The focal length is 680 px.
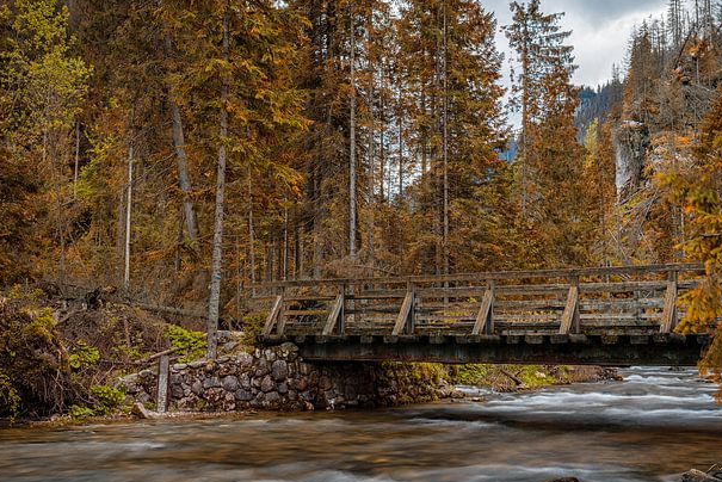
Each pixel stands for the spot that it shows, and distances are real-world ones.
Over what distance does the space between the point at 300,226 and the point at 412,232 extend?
5253 mm

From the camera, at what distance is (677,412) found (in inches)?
707

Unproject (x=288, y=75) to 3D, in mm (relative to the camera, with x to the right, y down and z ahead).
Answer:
(-2435, -5550, 22873)

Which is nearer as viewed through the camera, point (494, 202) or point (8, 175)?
point (8, 175)

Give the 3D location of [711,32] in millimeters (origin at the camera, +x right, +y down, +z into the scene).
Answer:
(3780, -2243, 7182)

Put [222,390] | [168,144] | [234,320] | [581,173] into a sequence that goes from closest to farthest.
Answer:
[222,390] → [234,320] → [168,144] → [581,173]

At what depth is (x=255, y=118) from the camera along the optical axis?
62.4 ft

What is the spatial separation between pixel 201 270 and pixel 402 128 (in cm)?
1402

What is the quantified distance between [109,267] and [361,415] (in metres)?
19.2

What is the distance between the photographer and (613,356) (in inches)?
555

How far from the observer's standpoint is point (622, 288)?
13.6m

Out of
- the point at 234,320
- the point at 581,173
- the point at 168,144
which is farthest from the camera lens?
the point at 581,173

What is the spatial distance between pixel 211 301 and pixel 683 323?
13417 mm

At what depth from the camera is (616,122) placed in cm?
6059

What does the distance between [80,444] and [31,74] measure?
730 inches

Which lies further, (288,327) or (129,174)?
(129,174)

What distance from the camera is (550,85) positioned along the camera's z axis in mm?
37907

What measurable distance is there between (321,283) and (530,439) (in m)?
6.13

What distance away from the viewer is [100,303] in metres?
18.0

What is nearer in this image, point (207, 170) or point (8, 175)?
point (8, 175)

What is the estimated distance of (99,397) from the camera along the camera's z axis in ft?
51.1

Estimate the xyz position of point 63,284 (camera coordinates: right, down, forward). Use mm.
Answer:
(-8630, 1257, 20217)

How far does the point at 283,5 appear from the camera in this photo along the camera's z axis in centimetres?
2670
